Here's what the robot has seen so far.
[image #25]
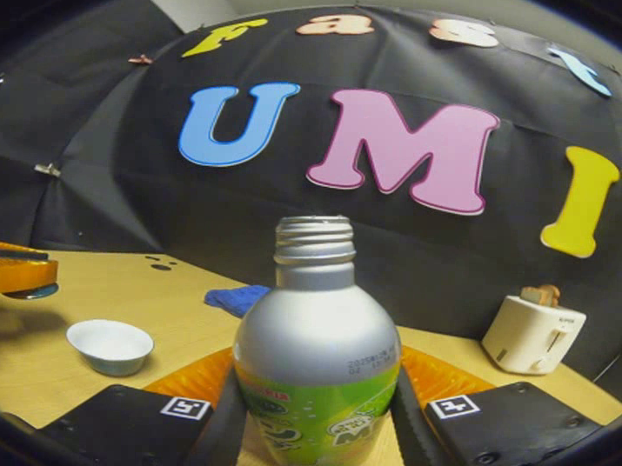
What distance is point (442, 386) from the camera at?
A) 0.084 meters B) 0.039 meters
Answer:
A
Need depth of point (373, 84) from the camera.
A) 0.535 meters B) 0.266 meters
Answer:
A
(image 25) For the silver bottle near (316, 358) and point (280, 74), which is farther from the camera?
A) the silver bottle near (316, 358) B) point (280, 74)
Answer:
B
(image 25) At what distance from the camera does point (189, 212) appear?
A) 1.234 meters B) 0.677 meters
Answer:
B
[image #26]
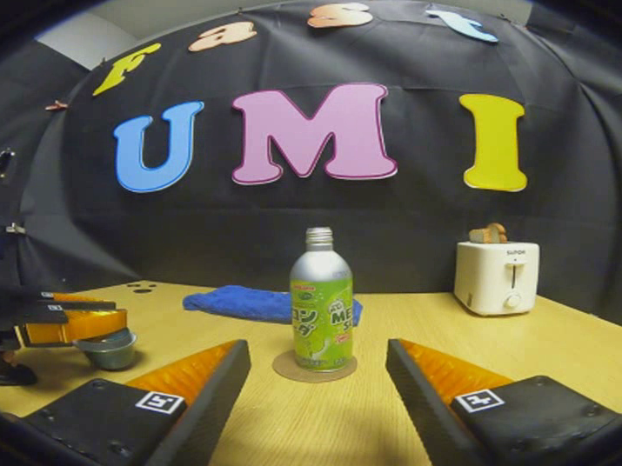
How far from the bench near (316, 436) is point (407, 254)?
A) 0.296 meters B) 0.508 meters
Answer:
B
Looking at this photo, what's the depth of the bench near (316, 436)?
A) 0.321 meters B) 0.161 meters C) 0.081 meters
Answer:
B
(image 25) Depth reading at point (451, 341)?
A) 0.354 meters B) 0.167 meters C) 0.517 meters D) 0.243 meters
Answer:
C
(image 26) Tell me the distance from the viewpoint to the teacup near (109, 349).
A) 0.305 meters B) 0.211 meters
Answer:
B
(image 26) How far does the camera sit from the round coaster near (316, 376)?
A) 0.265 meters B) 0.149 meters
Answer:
A
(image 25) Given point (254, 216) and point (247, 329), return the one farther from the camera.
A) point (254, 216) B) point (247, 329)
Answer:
A
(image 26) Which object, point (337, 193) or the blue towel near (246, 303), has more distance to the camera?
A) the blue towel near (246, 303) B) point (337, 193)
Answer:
B
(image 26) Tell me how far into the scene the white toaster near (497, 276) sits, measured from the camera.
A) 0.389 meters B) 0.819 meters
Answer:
A
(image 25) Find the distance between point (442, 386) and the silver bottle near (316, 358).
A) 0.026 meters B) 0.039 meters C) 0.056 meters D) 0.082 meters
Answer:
C
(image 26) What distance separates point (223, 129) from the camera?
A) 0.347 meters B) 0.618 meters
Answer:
B
